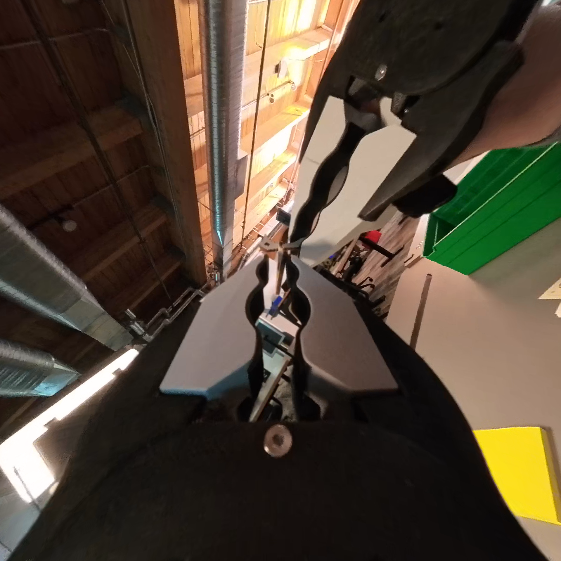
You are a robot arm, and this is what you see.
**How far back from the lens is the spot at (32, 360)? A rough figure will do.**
2.3 metres

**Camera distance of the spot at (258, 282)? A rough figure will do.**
0.1 metres

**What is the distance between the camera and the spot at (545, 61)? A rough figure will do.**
0.1 metres

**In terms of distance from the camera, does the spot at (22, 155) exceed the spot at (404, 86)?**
yes

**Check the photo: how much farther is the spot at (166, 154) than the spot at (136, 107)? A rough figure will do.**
0.4 metres

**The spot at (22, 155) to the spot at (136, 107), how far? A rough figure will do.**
1.1 metres

